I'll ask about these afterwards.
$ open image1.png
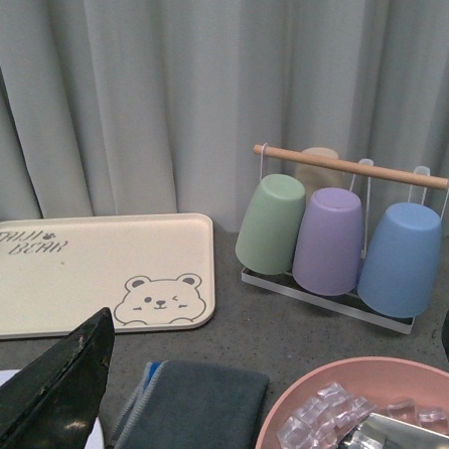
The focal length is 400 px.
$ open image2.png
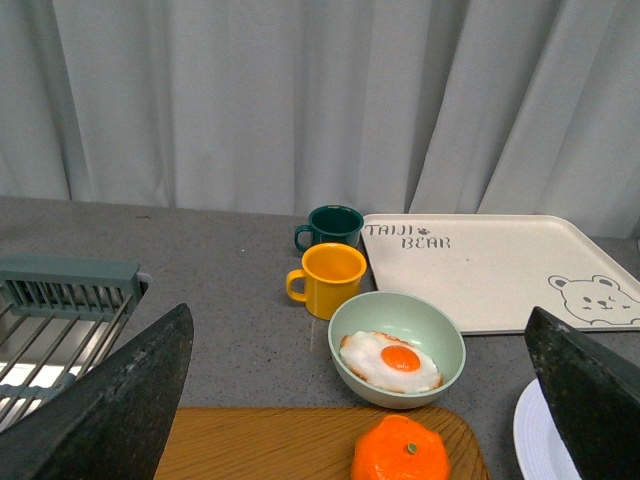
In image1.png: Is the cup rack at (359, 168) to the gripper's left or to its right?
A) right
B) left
A
